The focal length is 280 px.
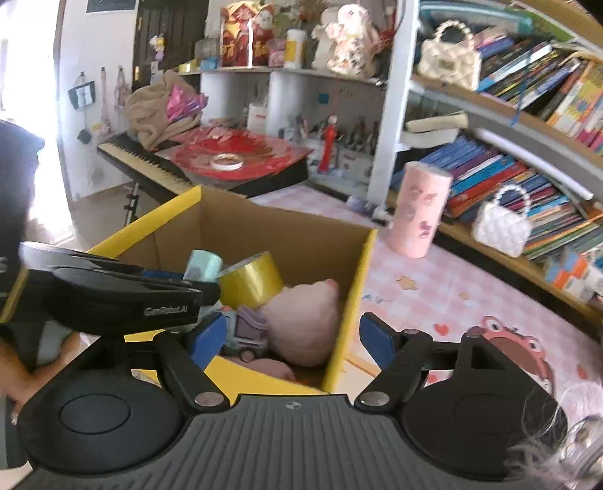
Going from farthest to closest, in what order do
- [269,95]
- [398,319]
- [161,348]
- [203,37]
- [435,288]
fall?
[203,37]
[269,95]
[435,288]
[398,319]
[161,348]

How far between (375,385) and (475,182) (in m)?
0.630

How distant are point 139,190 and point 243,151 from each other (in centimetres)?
82.1

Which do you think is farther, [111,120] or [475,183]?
[111,120]

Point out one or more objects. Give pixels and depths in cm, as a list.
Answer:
- small blue-and-purple toy truck (245, 332): 24.2 cm

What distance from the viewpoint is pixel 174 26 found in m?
1.300

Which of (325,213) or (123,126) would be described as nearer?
(325,213)

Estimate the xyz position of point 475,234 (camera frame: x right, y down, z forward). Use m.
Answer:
(0.386, -0.034, 0.498)

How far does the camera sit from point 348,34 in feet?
1.541

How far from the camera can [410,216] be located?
1.519 ft

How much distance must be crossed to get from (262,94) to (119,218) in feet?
5.064

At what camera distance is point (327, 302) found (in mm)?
267

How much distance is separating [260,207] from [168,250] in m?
0.132

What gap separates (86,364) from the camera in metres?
0.062

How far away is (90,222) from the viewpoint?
183.4cm

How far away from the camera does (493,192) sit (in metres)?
0.473

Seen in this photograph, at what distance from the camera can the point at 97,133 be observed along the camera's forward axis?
186.1 cm

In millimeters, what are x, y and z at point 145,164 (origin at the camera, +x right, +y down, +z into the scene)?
(-454, -268, 761)
